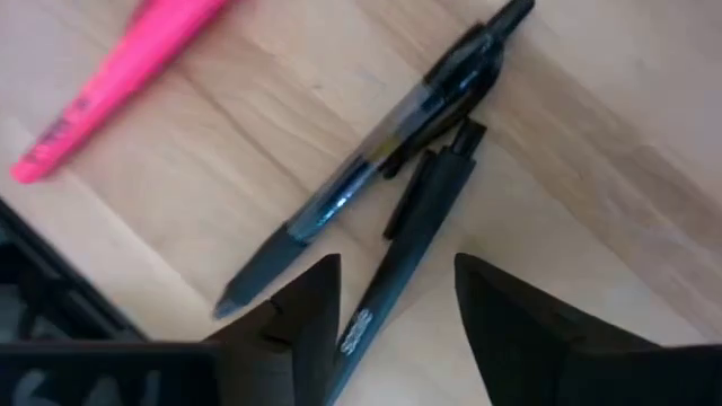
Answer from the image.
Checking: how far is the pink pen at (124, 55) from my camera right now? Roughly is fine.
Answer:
4 inches
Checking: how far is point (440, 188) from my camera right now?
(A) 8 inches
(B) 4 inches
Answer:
B
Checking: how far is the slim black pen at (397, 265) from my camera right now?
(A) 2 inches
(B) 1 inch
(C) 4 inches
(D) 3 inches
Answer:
C
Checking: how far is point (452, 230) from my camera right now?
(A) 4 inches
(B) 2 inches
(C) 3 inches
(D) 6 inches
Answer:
A
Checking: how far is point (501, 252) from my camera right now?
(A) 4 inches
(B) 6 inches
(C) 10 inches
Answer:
A
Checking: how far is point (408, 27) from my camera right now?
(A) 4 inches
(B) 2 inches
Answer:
A
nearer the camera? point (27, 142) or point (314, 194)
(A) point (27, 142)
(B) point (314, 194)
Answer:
B
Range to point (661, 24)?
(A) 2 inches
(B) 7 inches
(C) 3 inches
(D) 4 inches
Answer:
C
